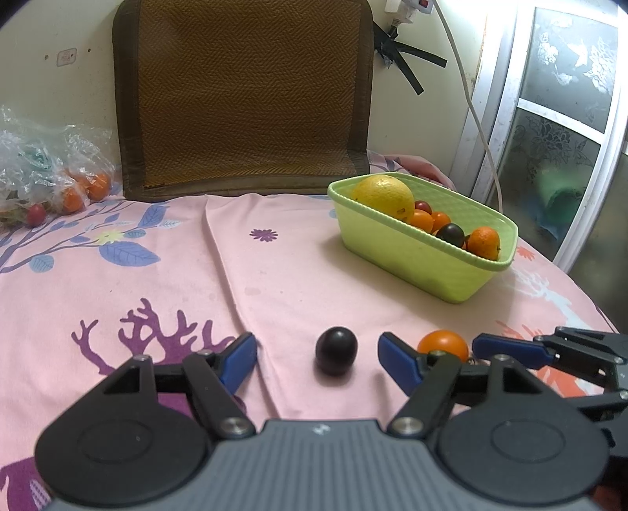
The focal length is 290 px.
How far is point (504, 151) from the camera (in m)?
0.506
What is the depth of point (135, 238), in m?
0.228
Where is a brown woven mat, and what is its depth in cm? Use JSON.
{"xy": [243, 94], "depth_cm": 33.4}
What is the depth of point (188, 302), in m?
0.178
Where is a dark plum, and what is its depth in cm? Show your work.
Position in the image: (336, 351)
Edges: (315, 349), (356, 354)
Apparent size = √((356 − 315)² + (354 − 349)²) = 41 px
Actual size ≈ 2.2 cm
Distance = focal length × actual size / apparent size = 290 × 2.2 / 41 = 15.6 cm
